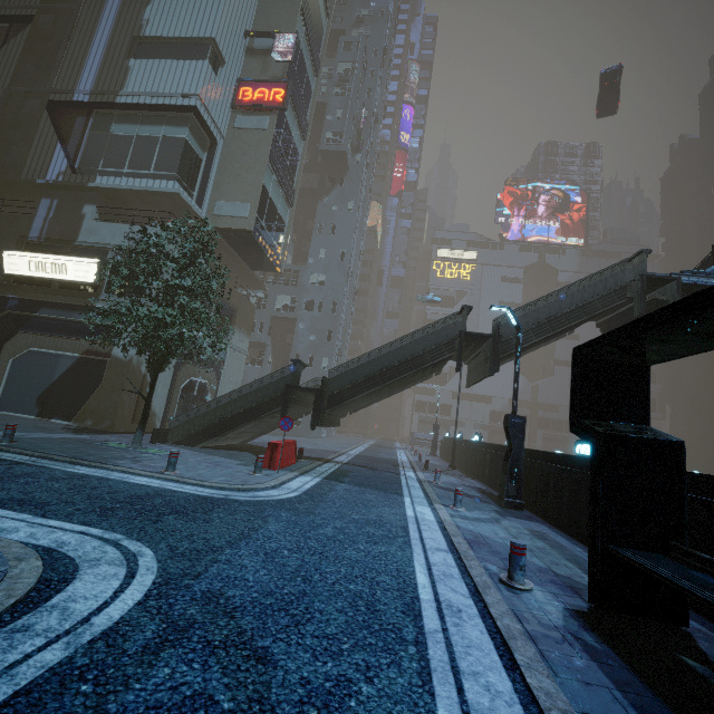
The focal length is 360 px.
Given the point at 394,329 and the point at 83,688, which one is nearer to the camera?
the point at 83,688

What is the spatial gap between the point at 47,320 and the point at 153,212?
7772 mm

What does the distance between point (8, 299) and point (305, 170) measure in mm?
32099

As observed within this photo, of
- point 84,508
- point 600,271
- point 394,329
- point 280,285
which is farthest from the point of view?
point 394,329

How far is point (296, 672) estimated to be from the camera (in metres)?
2.84

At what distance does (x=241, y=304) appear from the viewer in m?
26.9

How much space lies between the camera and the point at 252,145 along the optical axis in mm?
21859

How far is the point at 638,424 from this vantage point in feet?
18.8

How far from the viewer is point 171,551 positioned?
15.4 ft

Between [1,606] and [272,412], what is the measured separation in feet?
39.0

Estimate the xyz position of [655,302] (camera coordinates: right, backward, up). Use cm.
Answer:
(1230, -1472, 223)

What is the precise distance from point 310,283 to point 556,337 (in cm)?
2631

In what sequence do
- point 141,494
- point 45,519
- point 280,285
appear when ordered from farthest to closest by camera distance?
point 280,285
point 141,494
point 45,519

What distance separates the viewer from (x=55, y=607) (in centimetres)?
320

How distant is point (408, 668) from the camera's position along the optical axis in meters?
3.07

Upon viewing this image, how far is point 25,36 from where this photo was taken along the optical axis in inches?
844

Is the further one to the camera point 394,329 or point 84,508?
point 394,329

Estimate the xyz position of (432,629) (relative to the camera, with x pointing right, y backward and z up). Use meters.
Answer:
(0.79, -3.74, -2.86)

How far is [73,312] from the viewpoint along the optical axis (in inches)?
693

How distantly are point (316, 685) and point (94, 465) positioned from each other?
8.93m

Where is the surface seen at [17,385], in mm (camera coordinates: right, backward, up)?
(-16251, -17078, -1361)

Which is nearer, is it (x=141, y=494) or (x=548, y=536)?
(x=141, y=494)

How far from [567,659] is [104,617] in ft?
14.5
